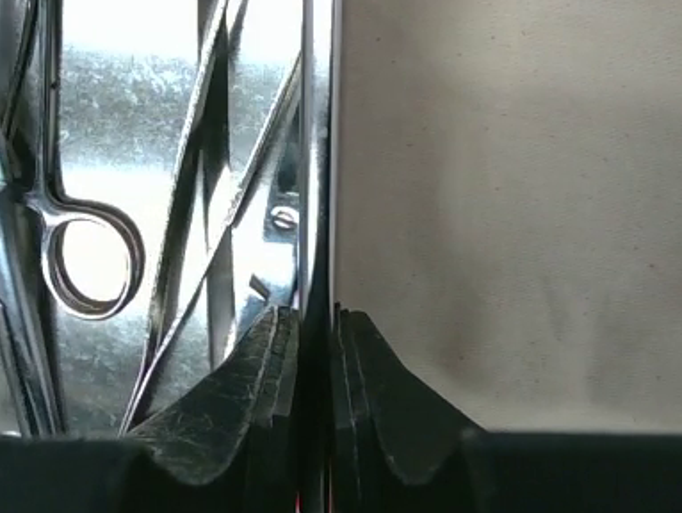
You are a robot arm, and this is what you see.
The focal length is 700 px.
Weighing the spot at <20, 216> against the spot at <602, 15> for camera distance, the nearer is the spot at <602, 15>.
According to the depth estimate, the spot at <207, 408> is 0.088 m from the camera.
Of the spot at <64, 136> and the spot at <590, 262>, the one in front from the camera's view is the spot at <590, 262>.
